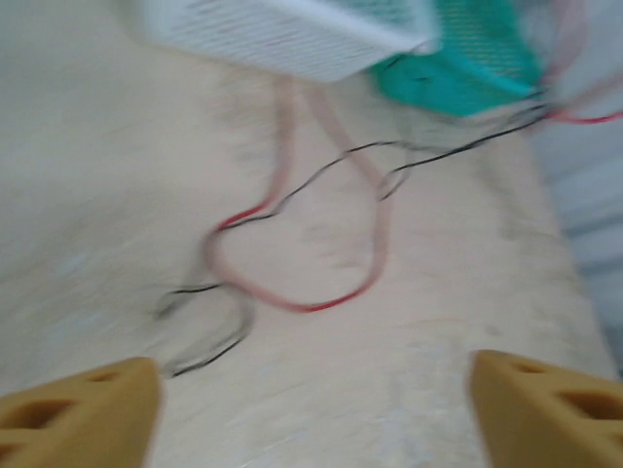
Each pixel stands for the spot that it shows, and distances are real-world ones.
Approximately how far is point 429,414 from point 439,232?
0.190 meters

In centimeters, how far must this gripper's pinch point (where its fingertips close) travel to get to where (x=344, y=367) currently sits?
20.7

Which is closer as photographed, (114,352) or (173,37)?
(114,352)

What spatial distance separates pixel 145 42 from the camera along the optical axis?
27.9 cm

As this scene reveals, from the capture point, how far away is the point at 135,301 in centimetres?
21.7

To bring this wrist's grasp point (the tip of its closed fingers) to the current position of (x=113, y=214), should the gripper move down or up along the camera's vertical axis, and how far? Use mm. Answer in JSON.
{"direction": "up", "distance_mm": 44}

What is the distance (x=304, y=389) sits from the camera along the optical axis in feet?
0.857

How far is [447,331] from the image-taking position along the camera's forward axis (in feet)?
1.223

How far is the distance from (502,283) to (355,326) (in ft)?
0.847

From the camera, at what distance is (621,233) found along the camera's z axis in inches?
25.28

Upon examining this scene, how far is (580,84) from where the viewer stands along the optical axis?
0.689 metres

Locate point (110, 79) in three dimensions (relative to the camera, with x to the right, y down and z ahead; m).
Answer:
(-0.133, -0.102, 0.253)

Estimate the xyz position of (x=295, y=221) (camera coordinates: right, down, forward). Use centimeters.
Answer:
(-1.0, -0.8, 30.6)

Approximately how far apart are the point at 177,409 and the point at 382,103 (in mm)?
373

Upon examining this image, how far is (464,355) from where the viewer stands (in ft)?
1.236

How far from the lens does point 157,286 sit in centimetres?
22.7

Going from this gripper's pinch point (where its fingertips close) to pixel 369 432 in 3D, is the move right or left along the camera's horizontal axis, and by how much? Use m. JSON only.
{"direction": "right", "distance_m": 0.045}

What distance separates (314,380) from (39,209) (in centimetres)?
20.2

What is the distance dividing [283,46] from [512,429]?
0.302 meters

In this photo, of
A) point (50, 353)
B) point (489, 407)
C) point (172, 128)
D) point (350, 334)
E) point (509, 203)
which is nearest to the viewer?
point (489, 407)

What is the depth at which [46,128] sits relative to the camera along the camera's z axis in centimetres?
21.9

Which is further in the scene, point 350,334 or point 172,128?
point 350,334

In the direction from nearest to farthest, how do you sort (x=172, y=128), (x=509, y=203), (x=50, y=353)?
(x=50, y=353), (x=172, y=128), (x=509, y=203)

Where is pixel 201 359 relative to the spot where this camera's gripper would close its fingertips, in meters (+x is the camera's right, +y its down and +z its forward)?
(-0.065, 0.043, 0.134)

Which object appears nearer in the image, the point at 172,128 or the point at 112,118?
the point at 112,118

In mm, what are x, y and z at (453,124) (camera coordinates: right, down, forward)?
(205, -150, 531)

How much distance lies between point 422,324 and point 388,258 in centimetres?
6.9
